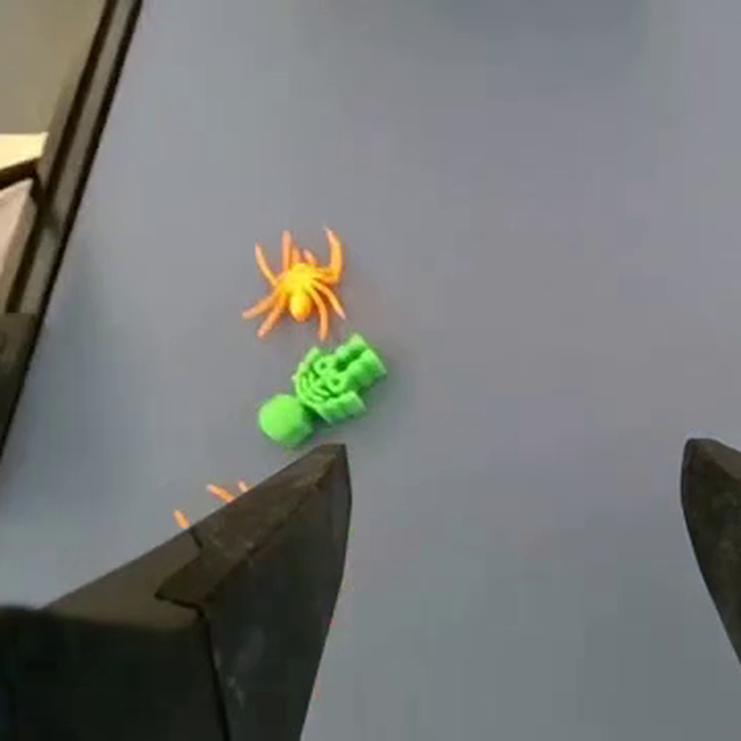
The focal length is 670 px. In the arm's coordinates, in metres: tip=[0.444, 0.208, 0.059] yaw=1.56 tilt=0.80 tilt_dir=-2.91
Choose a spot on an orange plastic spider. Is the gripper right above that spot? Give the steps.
Orange plastic spider: at (299, 287)
Where the gripper would land: (552, 535)
Gap right in the picture ≈ -0.066 m
Gap up in the picture ≈ 0.070 m
Picture right, in the arm's axes = (cos(yaw), sin(yaw)) = (cos(1.56), sin(1.56)) = (0.011, 1.000)
Picture up, in the arm's axes = (-sin(yaw), cos(yaw)) = (-1.000, 0.011)
Move = gap right * picture right + gap up * picture up = -0.066 * (0.011, 1.000) + 0.070 * (-1.000, 0.011) = (-0.071, -0.065) m
Target = tip + move = (0.444, 0.208) + (-0.071, -0.065) = (0.373, 0.143) m
Distance to move = sqrt((-0.071)^2 + (-0.065)^2) = 0.096 m
Lined up (within 0.02 m)? 0.096 >= 0.02, so no
